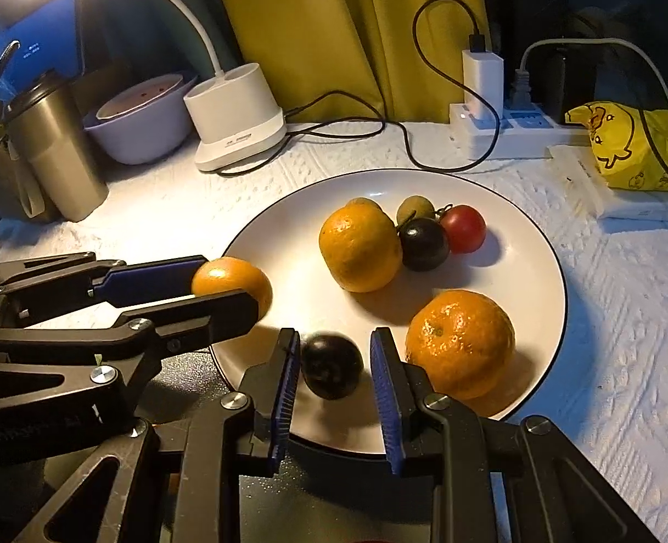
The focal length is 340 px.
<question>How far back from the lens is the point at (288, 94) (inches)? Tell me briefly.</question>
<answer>14 in, roughly.</answer>
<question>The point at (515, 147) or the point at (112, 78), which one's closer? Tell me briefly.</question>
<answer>Should be the point at (515, 147).</answer>
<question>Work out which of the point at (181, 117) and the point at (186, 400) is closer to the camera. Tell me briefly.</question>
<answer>Should be the point at (186, 400).</answer>
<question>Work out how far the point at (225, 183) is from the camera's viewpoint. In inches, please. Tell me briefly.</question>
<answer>Around 12 in.</answer>
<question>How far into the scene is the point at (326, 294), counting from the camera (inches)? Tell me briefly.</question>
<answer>Roughly 7 in.</answer>
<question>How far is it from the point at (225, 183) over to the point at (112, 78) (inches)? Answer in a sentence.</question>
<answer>I get 12 in.</answer>
